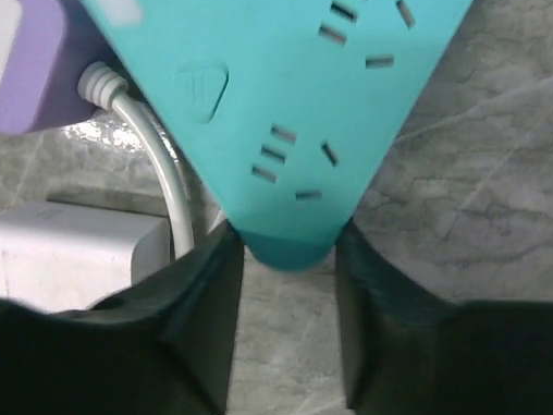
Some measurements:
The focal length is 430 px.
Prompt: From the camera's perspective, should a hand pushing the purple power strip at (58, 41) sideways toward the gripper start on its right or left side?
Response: left

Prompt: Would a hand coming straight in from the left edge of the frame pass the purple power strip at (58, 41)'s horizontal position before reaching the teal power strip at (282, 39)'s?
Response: yes

